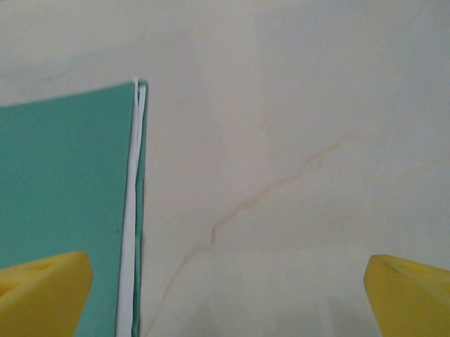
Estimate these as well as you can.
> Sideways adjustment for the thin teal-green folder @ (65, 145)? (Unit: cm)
13.5 cm left.
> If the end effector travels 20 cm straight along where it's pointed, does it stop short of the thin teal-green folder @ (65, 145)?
No.
